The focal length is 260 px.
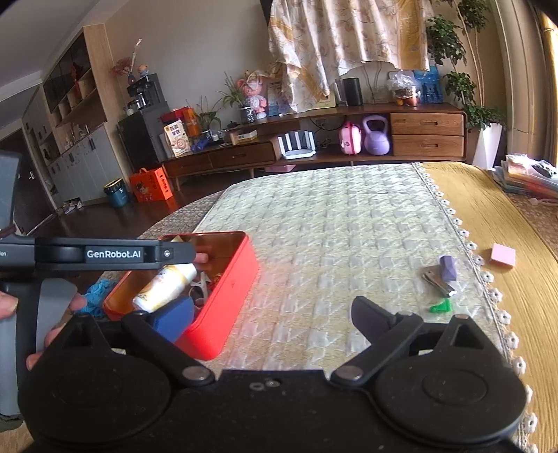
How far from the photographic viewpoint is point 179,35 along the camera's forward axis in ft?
5.607

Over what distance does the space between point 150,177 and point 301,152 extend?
1.394 meters

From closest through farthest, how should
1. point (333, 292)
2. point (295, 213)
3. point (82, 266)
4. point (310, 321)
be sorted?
point (82, 266) < point (310, 321) < point (333, 292) < point (295, 213)

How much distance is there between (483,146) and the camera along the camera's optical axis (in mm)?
1173

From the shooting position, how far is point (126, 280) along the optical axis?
0.355 meters

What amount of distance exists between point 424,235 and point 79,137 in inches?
164.70

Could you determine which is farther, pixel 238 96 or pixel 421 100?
pixel 238 96

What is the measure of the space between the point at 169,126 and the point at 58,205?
11.659 feet

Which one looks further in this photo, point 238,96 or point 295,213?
point 238,96

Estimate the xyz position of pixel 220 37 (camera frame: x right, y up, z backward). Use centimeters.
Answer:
(-44.0, 165.0, -164.1)

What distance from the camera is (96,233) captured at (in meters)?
2.124

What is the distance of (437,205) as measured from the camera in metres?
0.420

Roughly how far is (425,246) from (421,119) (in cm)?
137.2

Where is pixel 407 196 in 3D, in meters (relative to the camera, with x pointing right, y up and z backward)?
(0.267, 0.083, -0.469)

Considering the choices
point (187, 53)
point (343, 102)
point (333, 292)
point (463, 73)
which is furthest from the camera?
point (187, 53)

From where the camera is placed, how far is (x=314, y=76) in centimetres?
155.5

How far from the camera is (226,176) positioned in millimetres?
2236

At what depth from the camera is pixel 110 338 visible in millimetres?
74

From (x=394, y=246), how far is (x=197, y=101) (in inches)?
91.52

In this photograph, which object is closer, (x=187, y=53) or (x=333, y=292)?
(x=333, y=292)

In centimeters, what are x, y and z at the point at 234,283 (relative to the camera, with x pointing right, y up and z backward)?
(-5.0, -5.8, -32.6)

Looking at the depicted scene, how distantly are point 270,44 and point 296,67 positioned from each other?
25.8 cm

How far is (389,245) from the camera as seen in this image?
14.46 inches
